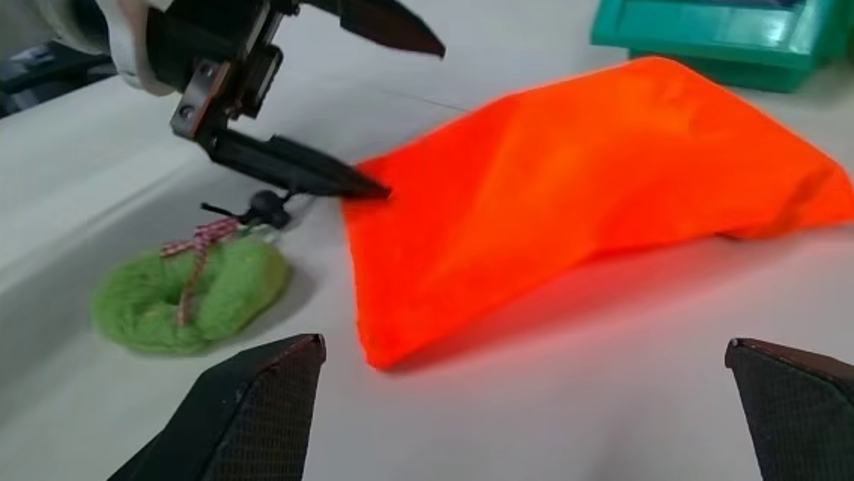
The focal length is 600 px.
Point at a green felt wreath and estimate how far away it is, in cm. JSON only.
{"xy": [247, 272], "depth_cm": 23.9}
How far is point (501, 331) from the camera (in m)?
0.208
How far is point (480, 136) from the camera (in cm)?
28.6
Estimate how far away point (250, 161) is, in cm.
26.4
